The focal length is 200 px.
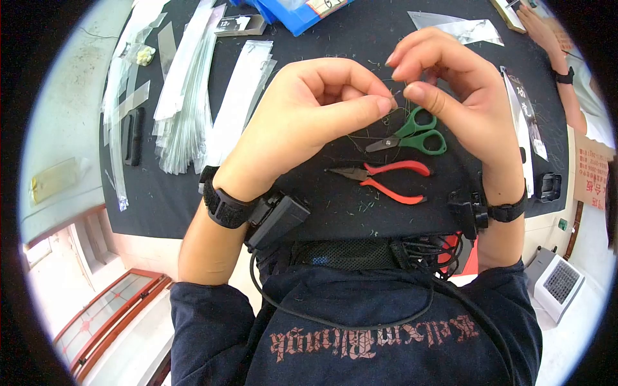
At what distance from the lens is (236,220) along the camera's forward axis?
16.9 cm

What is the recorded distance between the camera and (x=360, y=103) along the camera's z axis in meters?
0.108

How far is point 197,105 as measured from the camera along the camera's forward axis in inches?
7.82

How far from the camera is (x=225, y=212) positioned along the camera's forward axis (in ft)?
0.511

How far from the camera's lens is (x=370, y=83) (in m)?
0.118

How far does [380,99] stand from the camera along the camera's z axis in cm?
11.6

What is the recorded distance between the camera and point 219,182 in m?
0.146

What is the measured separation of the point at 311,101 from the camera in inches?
4.80

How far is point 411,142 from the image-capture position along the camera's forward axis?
200 millimetres
